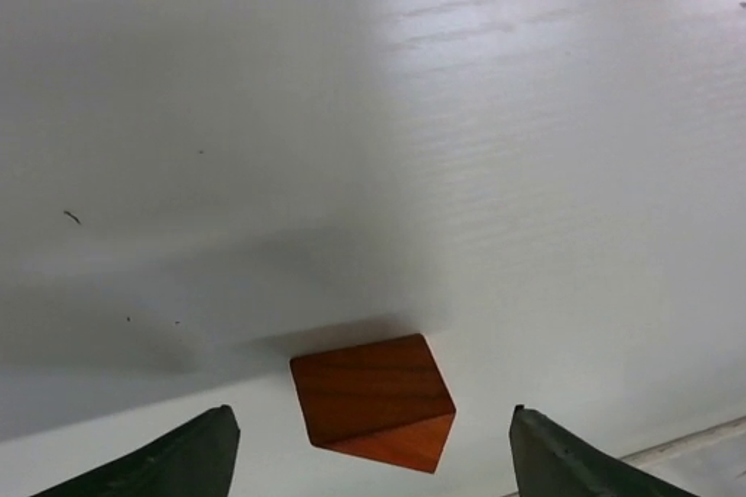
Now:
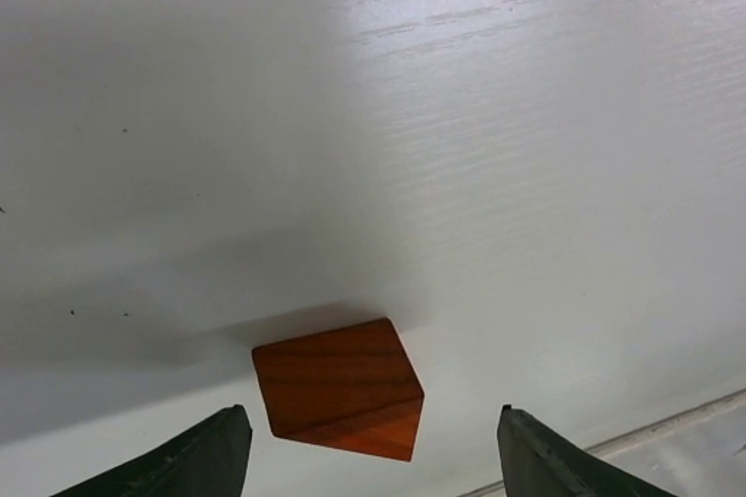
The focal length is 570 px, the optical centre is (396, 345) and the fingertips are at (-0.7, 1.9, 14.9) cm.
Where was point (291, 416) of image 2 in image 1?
[329, 427]
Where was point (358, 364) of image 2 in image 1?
[393, 378]
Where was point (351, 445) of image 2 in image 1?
[383, 456]
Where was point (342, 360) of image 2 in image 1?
[377, 374]
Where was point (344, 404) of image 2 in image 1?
[379, 417]
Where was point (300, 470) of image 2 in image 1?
[309, 478]
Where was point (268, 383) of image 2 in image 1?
[307, 393]
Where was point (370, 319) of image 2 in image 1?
[404, 334]
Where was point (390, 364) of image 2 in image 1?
[423, 379]
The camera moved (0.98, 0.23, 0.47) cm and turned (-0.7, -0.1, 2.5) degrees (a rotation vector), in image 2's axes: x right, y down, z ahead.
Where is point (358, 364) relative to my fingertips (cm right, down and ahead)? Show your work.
Same point in image 1: (393, 378)
Lens distortion: small
Corrected for the turn = (393, 378) rotated by (0.7, 0.1, -2.5) degrees = (395, 371)
Parallax in x = 395 - 358 = 37 px
Pixels from centre = 395 - 396 = -1 px
Depth = (focal length * move right - pixels from centre * move ahead) / parallax = (570 * 0.98 - (-1) * 0.47) / 37 = (558.6 - (-0.47)) / 37 = 559.07 / 37 = 15.1 cm
Right of the camera = (x - centre x) * depth / focal length = (358 - 396) * 15.1 / 570 = -1.0 cm
Down from the camera = (y - centre y) * depth / focal length = (364 - 345) * 15.1 / 570 = 0.5 cm
Offset = (right, down, depth) - fingertips = (-1.0, 0.5, 15.1) - (-0.7, 1.9, 14.9) = (-0.3, -1.4, 0.2) cm
Between the fingers? maybe
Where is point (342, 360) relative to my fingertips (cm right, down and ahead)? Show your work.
Same point in image 1: (377, 374)
Lens distortion: small
Corrected for the turn = (377, 374) rotated by (0.7, 0.1, -2.5) degrees = (379, 368)
Parallax in x = 379 - 342 = 37 px
Pixels from centre = 379 - 396 = -17 px
Depth = (focal length * move right - pixels from centre * move ahead) / parallax = (570 * 0.98 - (-17) * 0.47) / 37 = (558.6 - (-7.99)) / 37 = 566.59 / 37 = 15.3 cm
Right of the camera = (x - centre x) * depth / focal length = (342 - 396) * 15.3 / 570 = -1.4 cm
Down from the camera = (y - centre y) * depth / focal length = (360 - 345) * 15.3 / 570 = 0.4 cm
Offset = (right, down, depth) - fingertips = (-1.4, 0.4, 15.3) - (-0.7, 1.9, 14.9) = (-0.7, -1.5, 0.4) cm
Between the fingers? maybe
